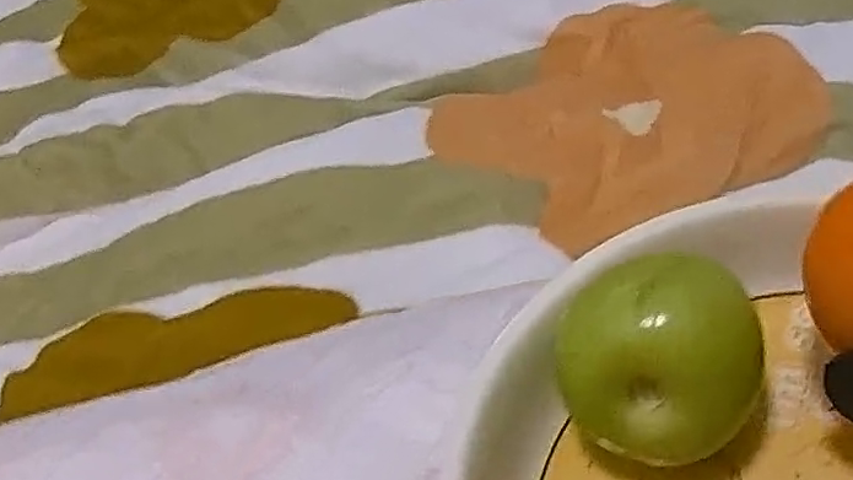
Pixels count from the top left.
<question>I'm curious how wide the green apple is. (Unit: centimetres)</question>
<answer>5.2</answer>
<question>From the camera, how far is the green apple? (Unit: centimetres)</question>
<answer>21.6</answer>
